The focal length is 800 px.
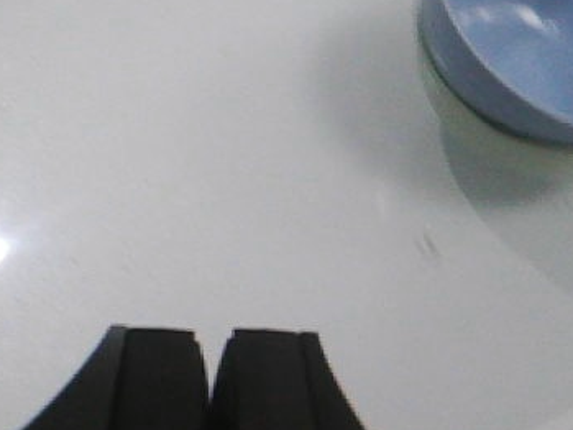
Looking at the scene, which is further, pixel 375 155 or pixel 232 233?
pixel 375 155

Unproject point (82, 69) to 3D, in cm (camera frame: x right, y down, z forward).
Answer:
(-11.6, -8.3, 45.1)

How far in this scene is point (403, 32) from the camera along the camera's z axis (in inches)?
18.72

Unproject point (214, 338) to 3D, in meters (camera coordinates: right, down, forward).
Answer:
(-0.034, 0.058, 0.377)

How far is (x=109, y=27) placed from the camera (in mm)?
467

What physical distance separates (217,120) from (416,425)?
188 millimetres

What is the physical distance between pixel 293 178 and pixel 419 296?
0.088m

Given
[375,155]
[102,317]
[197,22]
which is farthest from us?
[197,22]

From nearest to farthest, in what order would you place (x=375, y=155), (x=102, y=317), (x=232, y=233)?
1. (x=102, y=317)
2. (x=232, y=233)
3. (x=375, y=155)

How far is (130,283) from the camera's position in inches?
15.28

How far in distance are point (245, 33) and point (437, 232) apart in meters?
0.162

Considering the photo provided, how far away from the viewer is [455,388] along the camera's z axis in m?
0.373

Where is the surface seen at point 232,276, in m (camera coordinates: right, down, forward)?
(-0.027, 0.030, 0.393)

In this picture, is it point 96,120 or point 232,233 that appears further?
point 96,120

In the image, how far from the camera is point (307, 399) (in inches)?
3.79

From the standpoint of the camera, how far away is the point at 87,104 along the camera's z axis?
1.441 ft

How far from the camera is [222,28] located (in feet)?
1.545

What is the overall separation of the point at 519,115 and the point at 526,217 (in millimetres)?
75

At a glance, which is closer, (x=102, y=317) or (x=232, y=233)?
(x=102, y=317)

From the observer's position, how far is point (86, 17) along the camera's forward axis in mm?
470

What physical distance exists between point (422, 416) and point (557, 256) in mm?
108

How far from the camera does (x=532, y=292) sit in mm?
398

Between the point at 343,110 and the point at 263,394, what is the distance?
360mm
